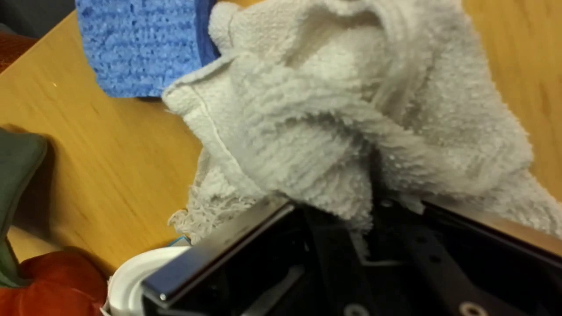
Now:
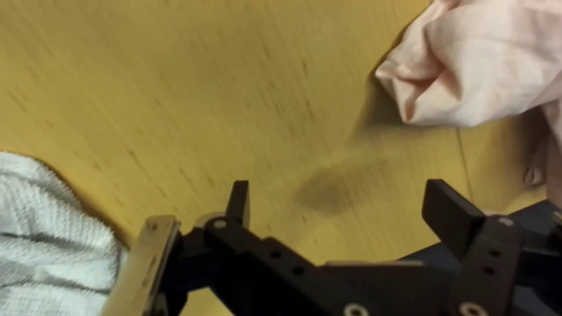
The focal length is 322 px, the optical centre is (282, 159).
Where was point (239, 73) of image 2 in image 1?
out of view
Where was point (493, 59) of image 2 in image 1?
out of view
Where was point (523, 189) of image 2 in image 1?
out of view
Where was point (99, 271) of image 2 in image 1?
out of view
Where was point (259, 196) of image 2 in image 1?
out of view
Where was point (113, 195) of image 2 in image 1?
out of view
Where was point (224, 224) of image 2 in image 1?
on the gripper
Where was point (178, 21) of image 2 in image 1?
out of view
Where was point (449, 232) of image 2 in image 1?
on the gripper
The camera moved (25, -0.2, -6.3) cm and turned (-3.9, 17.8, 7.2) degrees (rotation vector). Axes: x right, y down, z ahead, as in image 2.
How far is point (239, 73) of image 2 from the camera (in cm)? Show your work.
Same point in image 1: out of view, so can't triangulate
Depth ≈ 23.2 cm
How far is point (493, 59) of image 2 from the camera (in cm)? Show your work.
Same point in image 1: out of view, so can't triangulate
Depth ≈ 19.8 cm
